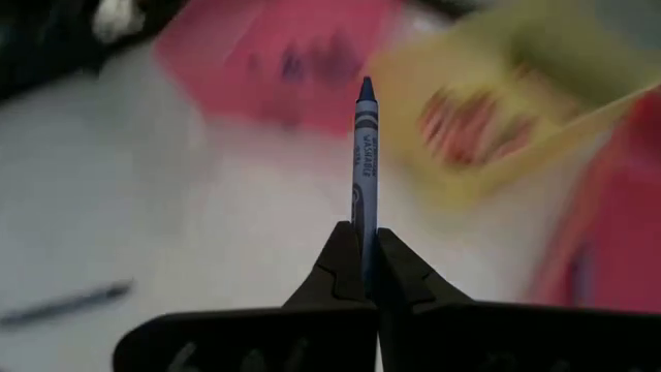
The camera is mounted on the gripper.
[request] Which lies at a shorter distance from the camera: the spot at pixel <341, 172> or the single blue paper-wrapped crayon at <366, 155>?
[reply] single blue paper-wrapped crayon at <366, 155>
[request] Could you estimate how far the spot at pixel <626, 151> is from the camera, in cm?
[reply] 27
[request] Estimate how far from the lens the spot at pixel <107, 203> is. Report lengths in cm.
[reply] 28
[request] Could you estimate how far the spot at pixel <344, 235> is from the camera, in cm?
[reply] 10
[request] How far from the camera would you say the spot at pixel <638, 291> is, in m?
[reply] 0.22
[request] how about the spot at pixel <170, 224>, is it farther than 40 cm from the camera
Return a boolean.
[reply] False
